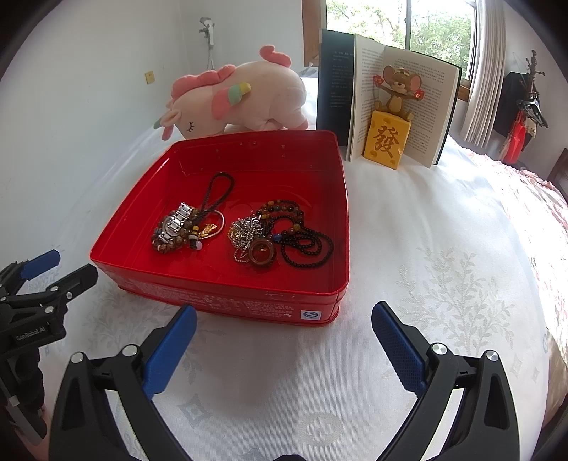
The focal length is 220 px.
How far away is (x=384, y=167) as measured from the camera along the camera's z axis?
0.32 meters

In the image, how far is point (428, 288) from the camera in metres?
0.18

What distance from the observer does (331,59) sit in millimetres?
232

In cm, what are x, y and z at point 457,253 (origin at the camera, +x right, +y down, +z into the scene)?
(21.5, 1.4, 20.5)

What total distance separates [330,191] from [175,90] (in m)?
0.36

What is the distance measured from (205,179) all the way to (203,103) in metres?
0.16

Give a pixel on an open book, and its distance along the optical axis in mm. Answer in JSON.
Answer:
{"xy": [435, 87], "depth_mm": 215}

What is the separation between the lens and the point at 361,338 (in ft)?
0.54

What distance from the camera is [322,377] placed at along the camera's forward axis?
0.15 metres

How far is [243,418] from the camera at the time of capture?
0.13m

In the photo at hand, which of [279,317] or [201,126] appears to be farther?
[201,126]

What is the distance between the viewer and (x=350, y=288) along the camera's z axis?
196 mm

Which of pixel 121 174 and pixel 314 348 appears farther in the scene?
pixel 121 174

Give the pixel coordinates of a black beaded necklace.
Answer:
(309, 248)

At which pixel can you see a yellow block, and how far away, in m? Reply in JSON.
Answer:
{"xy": [389, 124], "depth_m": 0.278}

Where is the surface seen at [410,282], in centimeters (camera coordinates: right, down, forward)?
(12.9, 4.1, 19.2)

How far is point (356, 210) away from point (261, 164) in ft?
0.52

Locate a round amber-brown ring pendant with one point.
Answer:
[262,252]

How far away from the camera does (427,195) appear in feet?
0.89

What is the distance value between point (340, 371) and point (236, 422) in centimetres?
9.6
